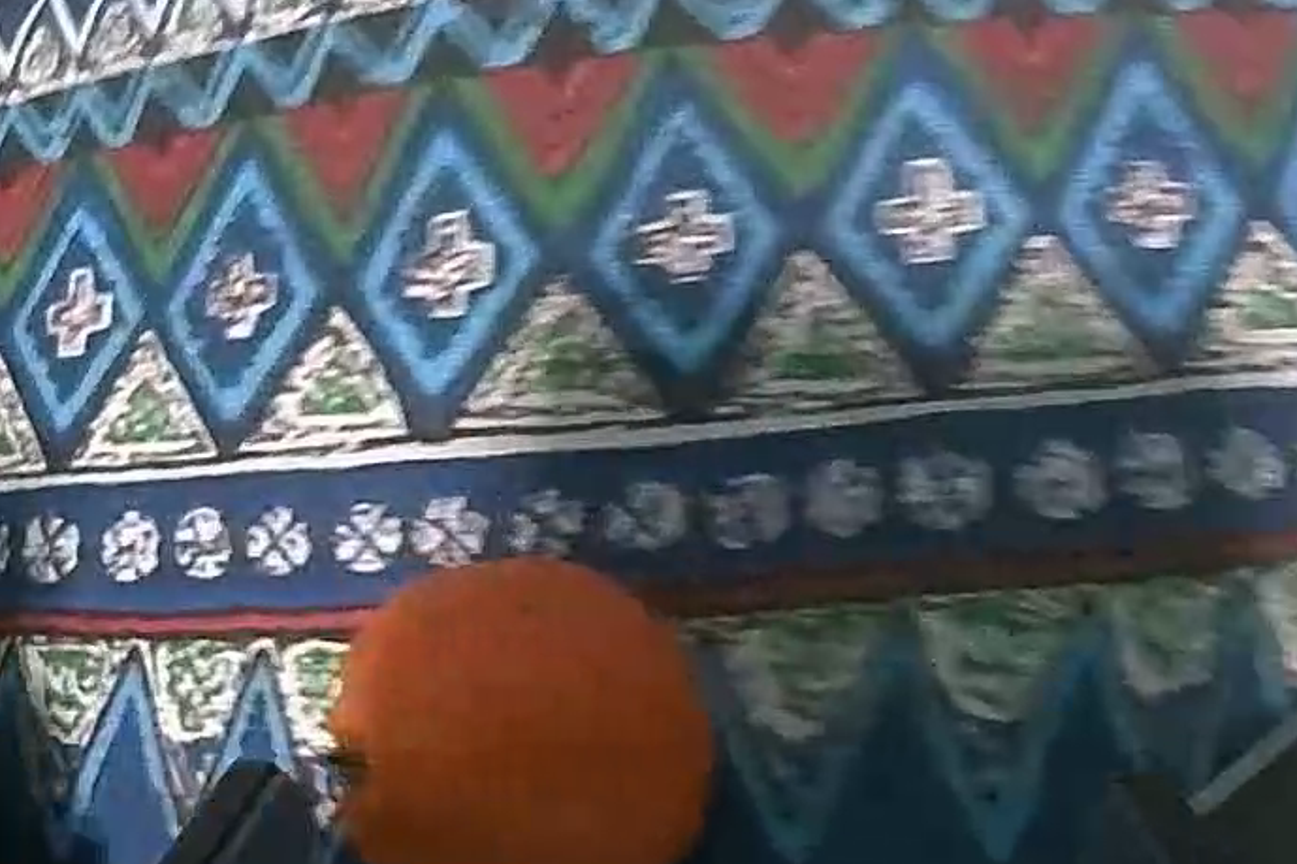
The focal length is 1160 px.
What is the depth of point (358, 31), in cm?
17.4
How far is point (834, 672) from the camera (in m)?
0.16
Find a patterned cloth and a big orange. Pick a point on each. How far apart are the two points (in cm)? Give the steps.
Patterned cloth: at (1040, 247), depth ≈ 16.4 cm
Big orange: at (516, 714), depth ≈ 12.2 cm
Gap in the image plane ≈ 9.2 cm
Depth gap = 16.4 - 12.2 = 4.2 cm
Total distance = sqrt(gap in the image plane^2 + depth gap^2) = sqrt(9.2^2 + 4.2^2) = 10.1 cm
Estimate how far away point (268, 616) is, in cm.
16.9
